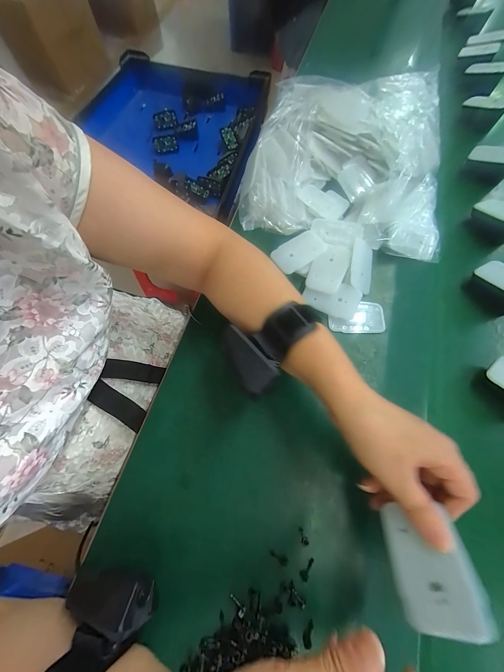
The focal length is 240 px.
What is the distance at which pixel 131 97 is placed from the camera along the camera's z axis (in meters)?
0.714

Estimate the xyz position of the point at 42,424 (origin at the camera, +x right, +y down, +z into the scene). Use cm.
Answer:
(-16.0, 6.7, 18.7)

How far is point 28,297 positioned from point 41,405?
84 mm

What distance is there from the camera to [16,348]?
17.0cm

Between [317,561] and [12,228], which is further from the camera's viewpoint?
[317,561]

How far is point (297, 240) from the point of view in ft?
1.077

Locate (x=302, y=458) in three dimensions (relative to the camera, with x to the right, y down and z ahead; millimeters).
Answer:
(58, 140, 280)

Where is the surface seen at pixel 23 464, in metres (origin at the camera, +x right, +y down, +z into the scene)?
(-0.161, 0.091, 0.173)

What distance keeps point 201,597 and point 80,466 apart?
182 mm

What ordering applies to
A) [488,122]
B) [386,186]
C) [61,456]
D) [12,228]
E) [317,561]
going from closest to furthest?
[12,228] < [317,561] < [61,456] < [386,186] < [488,122]

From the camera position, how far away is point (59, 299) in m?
0.181

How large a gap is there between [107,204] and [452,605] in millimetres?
361

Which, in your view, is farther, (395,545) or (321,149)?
(321,149)

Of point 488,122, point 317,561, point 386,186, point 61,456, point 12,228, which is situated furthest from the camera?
point 488,122

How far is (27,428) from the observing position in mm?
180

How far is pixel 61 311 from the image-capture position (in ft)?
0.616

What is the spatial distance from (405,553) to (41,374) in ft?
0.968

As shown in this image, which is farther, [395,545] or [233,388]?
[233,388]

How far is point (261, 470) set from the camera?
0.934 feet

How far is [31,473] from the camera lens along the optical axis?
18.0 cm

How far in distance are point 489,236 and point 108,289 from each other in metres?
0.491

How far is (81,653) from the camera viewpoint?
0.550ft

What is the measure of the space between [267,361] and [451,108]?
648 mm
